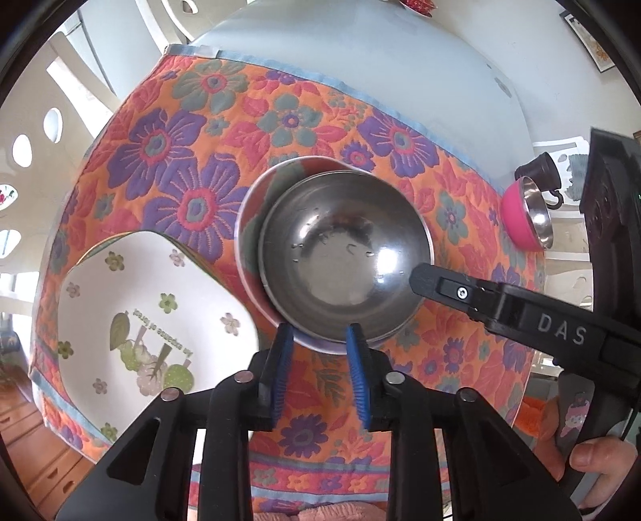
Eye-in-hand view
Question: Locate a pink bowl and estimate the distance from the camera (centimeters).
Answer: (525, 216), 25.1 centimetres

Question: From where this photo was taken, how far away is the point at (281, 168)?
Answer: 14.9 centimetres

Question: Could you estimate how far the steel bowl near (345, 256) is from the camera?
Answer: 16.3 centimetres

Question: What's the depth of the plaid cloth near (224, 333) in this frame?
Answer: I can't answer that: there isn't a plaid cloth in the photo.

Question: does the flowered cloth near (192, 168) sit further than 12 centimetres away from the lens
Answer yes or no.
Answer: Yes

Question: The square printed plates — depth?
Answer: 16.3 centimetres

